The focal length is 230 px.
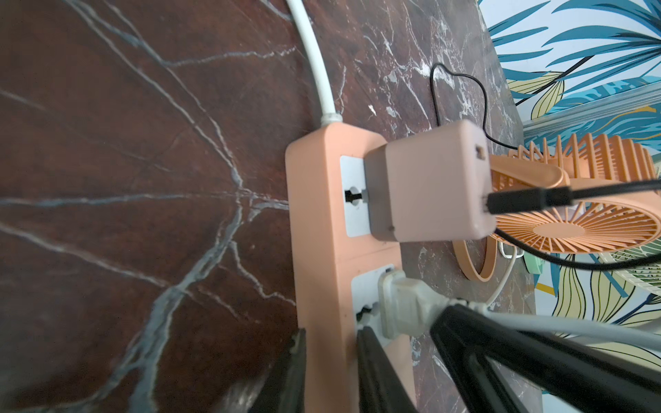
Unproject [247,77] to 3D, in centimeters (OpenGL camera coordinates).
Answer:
(-3.8, 5.6, -10.8)

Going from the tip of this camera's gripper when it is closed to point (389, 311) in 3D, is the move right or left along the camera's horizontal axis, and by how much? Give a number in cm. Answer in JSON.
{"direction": "right", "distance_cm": 2.8}

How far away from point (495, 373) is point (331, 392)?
0.206ft

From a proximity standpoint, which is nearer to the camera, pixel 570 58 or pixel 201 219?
pixel 201 219

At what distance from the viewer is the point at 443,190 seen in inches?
3.28

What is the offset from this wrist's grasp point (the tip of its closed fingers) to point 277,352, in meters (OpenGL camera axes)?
(-0.023, -0.012, -0.009)

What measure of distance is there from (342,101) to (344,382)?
0.142 metres

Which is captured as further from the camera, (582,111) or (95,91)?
(582,111)

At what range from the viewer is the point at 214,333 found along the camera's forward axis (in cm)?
8.8

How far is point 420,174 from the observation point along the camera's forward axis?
8.8 cm

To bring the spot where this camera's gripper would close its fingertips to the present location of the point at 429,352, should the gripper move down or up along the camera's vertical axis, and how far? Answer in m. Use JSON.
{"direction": "down", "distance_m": 0.065}

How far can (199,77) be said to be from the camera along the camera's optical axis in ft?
0.307

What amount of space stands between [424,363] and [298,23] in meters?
0.240

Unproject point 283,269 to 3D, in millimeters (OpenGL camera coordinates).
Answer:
(-22, -29, -111)

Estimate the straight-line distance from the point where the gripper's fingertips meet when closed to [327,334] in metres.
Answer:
0.002

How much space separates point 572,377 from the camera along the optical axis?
64mm

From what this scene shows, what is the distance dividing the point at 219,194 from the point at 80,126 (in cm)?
4.3

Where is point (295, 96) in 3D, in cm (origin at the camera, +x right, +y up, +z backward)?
(-1.8, 5.5, -12.5)

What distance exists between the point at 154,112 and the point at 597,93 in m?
0.945

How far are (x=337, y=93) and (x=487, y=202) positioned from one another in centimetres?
10.8

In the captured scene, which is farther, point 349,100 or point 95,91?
point 349,100

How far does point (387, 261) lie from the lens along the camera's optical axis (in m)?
0.115

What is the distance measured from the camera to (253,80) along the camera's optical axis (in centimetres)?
11.0

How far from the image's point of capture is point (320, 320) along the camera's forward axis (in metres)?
0.100

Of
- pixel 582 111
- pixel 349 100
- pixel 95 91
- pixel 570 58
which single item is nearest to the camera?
pixel 95 91

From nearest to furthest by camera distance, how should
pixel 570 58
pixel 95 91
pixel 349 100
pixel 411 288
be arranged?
1. pixel 95 91
2. pixel 411 288
3. pixel 349 100
4. pixel 570 58

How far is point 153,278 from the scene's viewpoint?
7.8 cm
